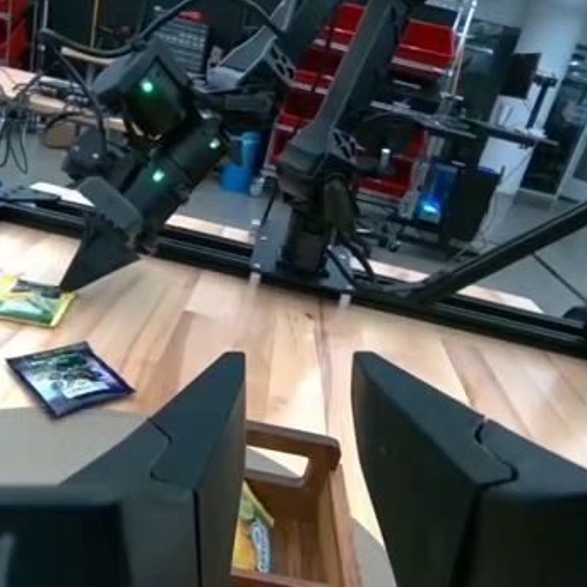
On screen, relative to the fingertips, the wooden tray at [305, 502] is lower.
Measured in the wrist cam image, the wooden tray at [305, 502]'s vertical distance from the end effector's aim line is 0.16 metres down.
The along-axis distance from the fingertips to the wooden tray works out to 0.15 metres.
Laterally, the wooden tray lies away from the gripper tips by 0.02 metres right.
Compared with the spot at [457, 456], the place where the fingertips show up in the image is higher.
